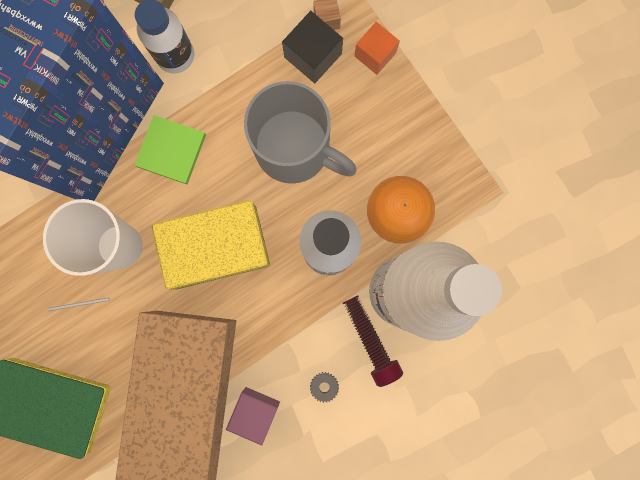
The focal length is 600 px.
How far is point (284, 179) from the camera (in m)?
0.638
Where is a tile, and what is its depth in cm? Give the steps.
Location: (170, 149)
Edge pixels: (144, 140), (196, 158)
Span in the image = sqrt((196 - 144)^2 + (158 - 140)^2) = 55 px
Real span: about 6.0 cm
Distance from the camera = focal length * real span / span in the image = 600 * 6.0 / 55 = 65.5 cm
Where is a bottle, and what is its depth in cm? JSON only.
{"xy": [434, 291], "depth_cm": 39.5}
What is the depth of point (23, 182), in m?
0.660
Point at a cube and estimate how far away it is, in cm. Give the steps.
Location: (253, 415)
Edge pixels: (243, 437), (262, 394)
Span in the image = sqrt((262 - 243)^2 + (437 - 394)^2) = 47 px
Real span: about 4.5 cm
Distance from the camera = focal length * real span / span in the image = 600 * 4.5 / 47 = 57.4 cm
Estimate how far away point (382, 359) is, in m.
0.619
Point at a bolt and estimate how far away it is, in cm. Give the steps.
Location: (373, 345)
Edge pixels: (349, 299), (391, 382)
Span in the image = sqrt((391 - 349)^2 + (382 - 299)^2) = 93 px
Real span: about 9.3 cm
Distance from the camera = focal length * real span / span in the image = 600 * 9.3 / 93 = 60.0 cm
